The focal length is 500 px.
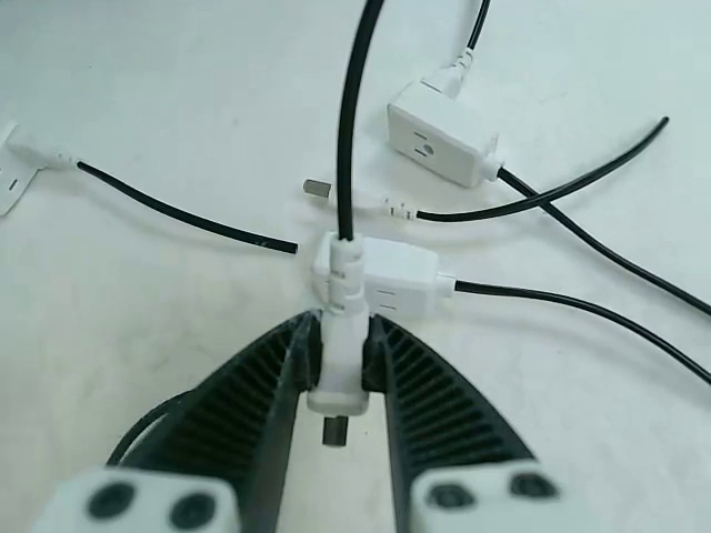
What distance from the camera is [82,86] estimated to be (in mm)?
299

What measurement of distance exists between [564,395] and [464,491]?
131 mm

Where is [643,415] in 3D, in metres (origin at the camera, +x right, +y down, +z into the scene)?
(0.101, 0.054, 0.183)

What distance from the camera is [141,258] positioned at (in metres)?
0.246

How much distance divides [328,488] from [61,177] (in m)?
0.219

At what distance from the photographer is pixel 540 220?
21.8 centimetres

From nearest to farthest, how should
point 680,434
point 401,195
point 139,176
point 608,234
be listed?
point 680,434 → point 608,234 → point 401,195 → point 139,176

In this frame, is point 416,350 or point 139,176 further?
point 139,176

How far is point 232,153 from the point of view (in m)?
0.261

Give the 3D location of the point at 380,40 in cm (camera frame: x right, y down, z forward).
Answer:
(0.7, -12.3, 27.3)

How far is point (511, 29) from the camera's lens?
261 millimetres

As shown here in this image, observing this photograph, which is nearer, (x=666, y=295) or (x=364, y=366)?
(x=364, y=366)

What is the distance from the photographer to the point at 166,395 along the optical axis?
21.7 centimetres

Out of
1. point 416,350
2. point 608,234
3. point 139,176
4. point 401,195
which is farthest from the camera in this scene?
point 139,176

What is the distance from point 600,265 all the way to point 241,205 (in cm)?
16.6

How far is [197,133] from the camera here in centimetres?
27.0

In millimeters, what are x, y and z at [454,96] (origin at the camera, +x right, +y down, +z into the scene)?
(43, -83, 245)

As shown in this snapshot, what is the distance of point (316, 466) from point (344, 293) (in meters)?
0.097

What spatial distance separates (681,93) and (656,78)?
0.045 ft

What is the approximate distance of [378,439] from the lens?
0.196 metres

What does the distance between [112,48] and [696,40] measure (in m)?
0.322

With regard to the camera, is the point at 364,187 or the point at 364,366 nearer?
the point at 364,366

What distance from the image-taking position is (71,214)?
264 millimetres
